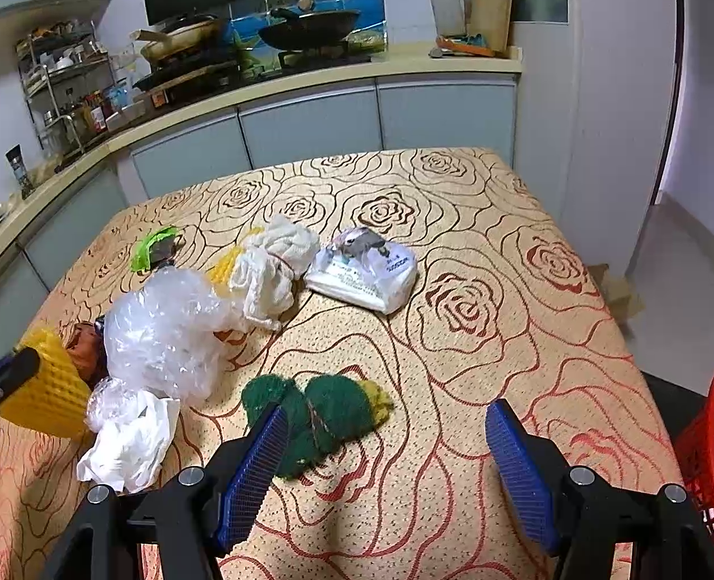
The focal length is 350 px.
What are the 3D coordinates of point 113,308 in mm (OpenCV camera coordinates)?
(-152, 7, 179)

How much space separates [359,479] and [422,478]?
31mm

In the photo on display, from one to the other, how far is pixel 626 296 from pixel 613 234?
0.176m

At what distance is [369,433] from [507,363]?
0.090 metres

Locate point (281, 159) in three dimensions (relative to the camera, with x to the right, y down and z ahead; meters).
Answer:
(-0.211, -0.359, 0.895)

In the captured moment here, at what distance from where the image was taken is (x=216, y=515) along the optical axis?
62 mm

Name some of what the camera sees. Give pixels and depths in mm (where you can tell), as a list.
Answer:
- crumpled clear plastic bag (163, 333)
- wet-wipe pack (368, 276): 229 mm
- white cloth (277, 265): 241 mm

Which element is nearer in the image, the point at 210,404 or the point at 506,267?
the point at 210,404

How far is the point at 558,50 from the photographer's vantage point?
526mm

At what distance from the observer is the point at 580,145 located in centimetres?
60.5

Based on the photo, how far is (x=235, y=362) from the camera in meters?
0.222

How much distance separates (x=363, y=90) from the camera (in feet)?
2.580

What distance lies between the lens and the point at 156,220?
449mm

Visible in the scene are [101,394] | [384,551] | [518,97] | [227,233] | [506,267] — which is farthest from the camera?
[518,97]

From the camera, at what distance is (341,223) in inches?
13.16

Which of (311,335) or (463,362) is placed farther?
(311,335)

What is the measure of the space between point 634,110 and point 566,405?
0.783 metres

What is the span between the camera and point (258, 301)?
216 millimetres
